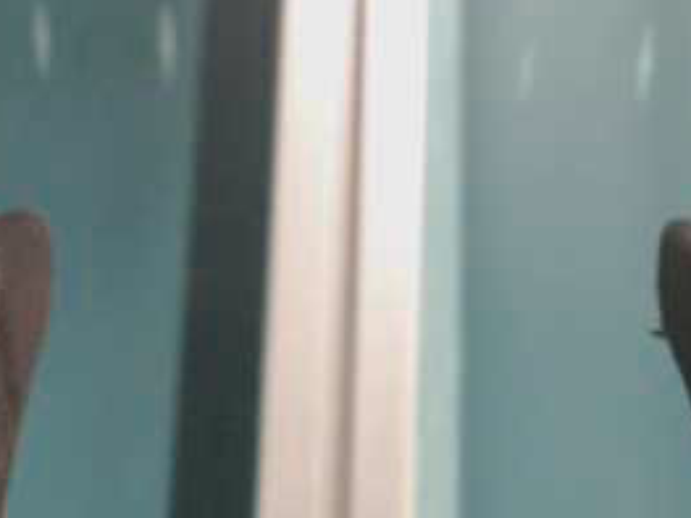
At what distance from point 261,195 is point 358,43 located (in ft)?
0.140

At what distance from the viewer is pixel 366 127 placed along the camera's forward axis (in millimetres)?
384

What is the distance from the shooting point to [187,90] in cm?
40.4

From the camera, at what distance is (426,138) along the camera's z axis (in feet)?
1.312

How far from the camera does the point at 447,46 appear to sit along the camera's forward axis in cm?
40.9

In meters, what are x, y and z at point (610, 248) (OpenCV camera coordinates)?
(0.062, -0.002, 0.390)

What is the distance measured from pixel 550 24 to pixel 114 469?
0.150 metres

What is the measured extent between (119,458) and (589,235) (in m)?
0.119

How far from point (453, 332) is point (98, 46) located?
0.365 feet

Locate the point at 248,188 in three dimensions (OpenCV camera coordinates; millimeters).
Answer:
(-23, -17, 397)

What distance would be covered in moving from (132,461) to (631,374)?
11.3 cm

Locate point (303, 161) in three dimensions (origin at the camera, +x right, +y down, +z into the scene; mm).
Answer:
(-10, -22, 382)

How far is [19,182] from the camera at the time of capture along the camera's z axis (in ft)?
1.290

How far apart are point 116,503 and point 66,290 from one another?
0.051 m

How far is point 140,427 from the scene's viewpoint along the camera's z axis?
37.6 centimetres

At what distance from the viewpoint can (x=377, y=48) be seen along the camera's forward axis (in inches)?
15.28

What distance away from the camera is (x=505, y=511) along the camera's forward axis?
37.0cm

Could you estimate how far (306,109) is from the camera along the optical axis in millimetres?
385
